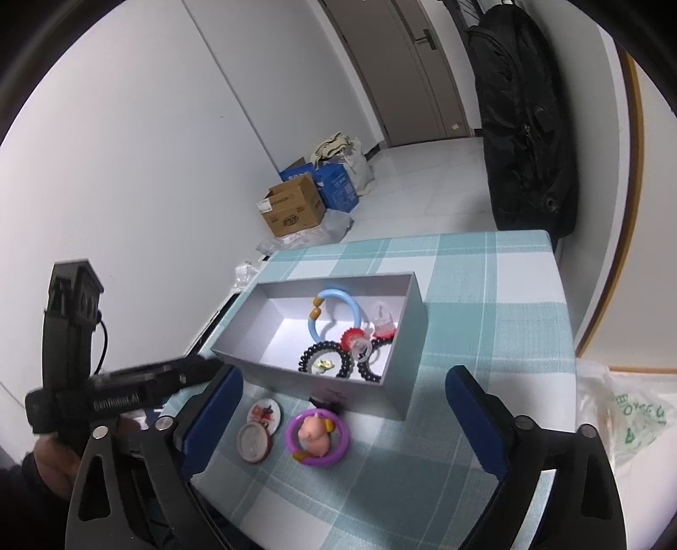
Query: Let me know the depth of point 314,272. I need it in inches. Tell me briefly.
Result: Estimated at 14.8 inches.
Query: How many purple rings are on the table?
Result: One
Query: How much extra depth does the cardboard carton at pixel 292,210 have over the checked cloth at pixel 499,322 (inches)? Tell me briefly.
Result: The cardboard carton at pixel 292,210 is farther by 38.2 inches.
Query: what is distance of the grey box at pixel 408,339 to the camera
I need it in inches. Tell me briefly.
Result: Roughly 7.1 inches from the viewpoint.
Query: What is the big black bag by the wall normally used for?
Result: Carrying belongings
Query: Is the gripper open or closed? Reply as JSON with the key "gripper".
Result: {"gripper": "open"}
